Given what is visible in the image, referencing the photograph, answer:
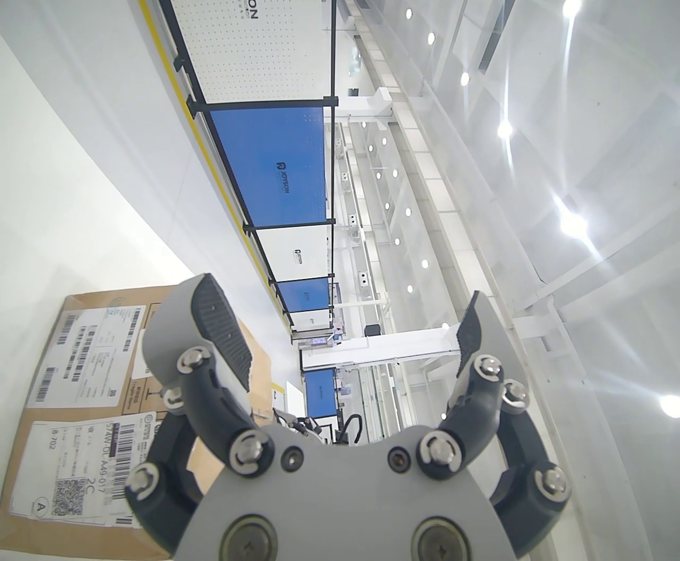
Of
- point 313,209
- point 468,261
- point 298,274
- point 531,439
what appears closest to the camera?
point 531,439

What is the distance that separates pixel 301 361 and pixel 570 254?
19.009 feet

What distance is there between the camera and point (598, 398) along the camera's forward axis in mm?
3309

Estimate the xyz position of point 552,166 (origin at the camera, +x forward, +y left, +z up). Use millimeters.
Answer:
(3624, -3057, 1719)

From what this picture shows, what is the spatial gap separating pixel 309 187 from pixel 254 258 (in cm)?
137.5

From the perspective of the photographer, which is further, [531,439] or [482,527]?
[531,439]

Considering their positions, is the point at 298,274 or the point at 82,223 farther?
the point at 298,274

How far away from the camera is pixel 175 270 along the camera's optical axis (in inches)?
19.14

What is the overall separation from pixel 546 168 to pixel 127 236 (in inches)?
198.56

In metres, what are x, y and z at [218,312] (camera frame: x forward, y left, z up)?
(0.098, 0.050, -0.012)

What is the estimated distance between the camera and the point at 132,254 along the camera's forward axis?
37.4cm

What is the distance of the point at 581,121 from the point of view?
308.1cm

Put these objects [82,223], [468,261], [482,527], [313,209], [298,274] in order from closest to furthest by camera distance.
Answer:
[482,527], [82,223], [313,209], [298,274], [468,261]

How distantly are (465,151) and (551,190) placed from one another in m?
2.080

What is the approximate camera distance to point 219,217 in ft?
7.968

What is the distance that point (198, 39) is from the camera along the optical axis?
1.553 meters

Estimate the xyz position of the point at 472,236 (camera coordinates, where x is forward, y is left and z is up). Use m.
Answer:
(5.420, -2.661, 0.960)

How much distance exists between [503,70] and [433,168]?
2.263m

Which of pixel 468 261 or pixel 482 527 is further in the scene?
pixel 468 261

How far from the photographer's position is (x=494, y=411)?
0.225 feet

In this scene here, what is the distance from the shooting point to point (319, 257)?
3885 mm

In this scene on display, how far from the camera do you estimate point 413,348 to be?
5.725 metres

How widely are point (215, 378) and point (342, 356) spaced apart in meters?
6.283
